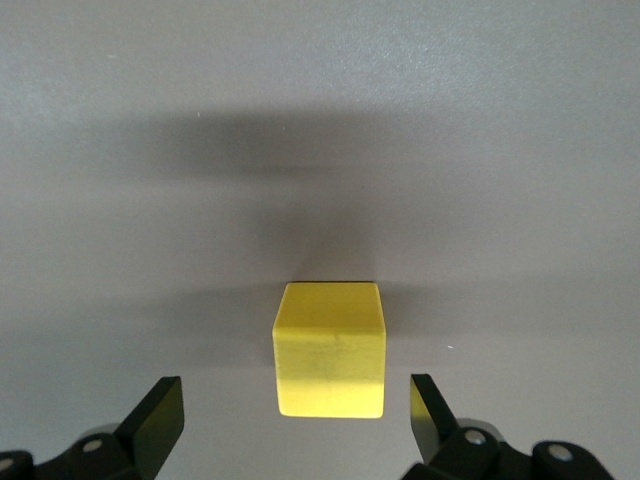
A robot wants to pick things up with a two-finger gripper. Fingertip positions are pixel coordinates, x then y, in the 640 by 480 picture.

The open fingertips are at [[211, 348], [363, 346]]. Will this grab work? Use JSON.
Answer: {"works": false, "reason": "finger_hits_object"}

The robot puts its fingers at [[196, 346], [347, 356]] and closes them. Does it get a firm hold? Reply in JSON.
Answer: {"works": false, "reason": "finger_hits_object"}

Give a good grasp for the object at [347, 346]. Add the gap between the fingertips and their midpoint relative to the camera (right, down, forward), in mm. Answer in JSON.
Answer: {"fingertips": [[264, 337], [402, 338]], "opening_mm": 70, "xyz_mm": [5, 49, 196]}

